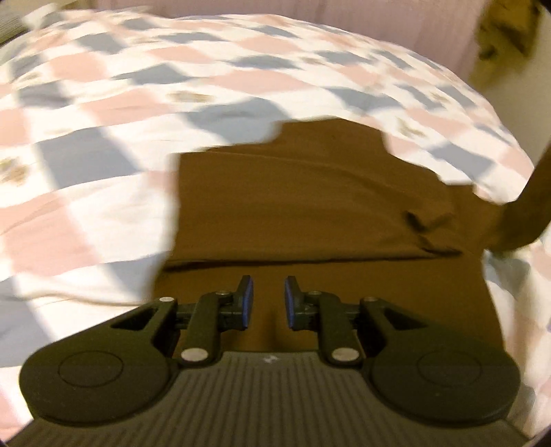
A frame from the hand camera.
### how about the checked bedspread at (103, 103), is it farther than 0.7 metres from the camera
No.

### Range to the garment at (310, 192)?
0.295 metres.

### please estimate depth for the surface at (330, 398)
0.045 metres.

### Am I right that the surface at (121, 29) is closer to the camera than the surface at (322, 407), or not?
No.

